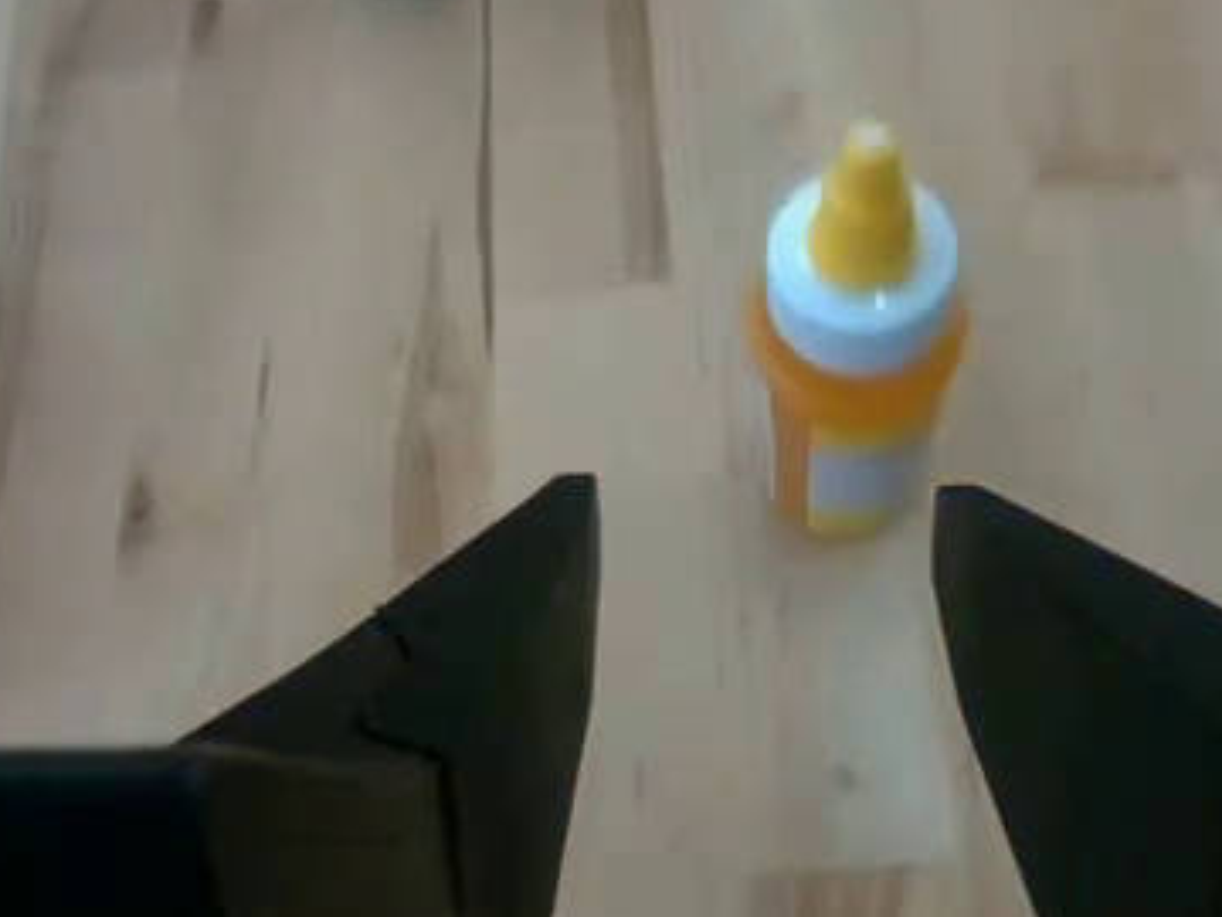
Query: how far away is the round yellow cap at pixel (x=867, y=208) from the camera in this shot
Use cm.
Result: It's roughly 13.9cm from the lens.
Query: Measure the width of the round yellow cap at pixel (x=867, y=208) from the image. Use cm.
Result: 1.2cm, roughly.
